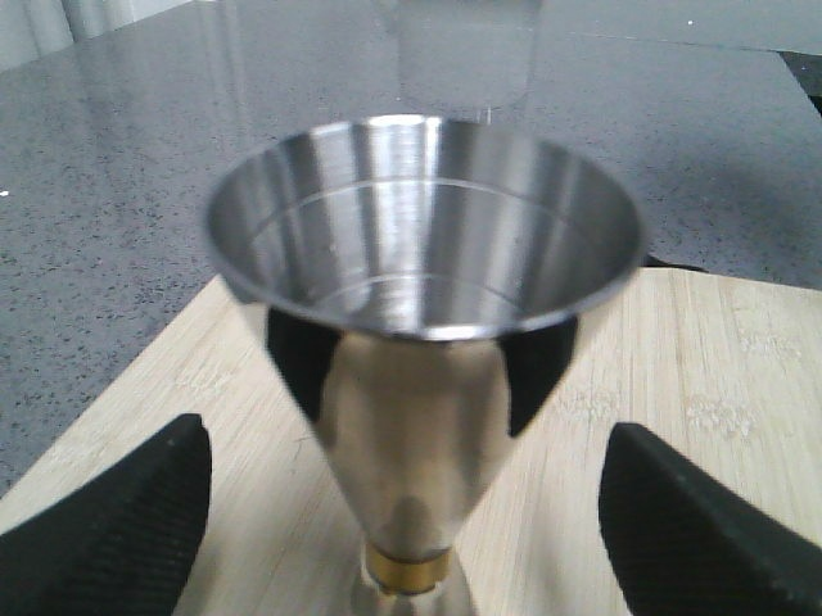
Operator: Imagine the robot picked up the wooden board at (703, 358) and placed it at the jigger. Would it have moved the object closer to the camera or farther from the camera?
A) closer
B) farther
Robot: A
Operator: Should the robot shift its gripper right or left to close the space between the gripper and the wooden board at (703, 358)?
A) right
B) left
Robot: A
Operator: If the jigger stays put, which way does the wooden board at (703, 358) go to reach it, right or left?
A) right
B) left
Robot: B
